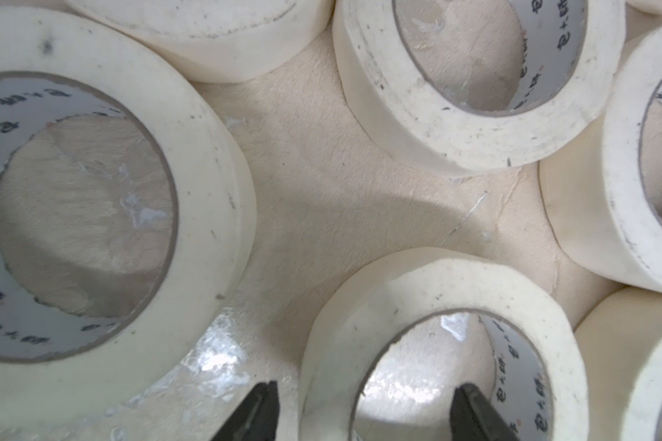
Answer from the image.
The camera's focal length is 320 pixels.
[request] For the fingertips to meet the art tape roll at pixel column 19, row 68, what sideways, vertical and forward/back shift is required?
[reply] 103 mm to the left; 82 mm up; 40 mm forward.
